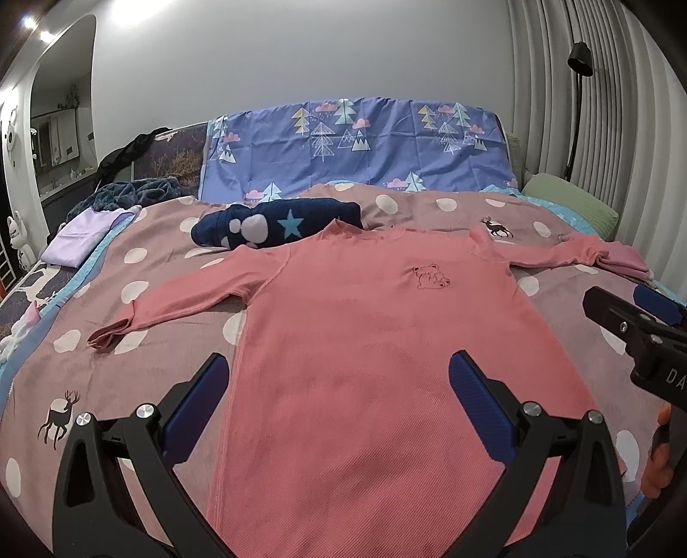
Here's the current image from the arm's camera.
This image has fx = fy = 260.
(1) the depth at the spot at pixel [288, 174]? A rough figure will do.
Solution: Approximately 1.05 m.
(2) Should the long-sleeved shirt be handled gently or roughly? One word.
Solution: Gently
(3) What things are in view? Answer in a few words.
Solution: Clothes, bedding, curtain, lamp, gripper jaws
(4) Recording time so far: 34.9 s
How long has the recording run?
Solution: The recording has run for 34.9 s.
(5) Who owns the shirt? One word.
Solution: Unknown
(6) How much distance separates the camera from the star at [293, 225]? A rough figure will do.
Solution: Roughly 0.51 m from the viewpoint.
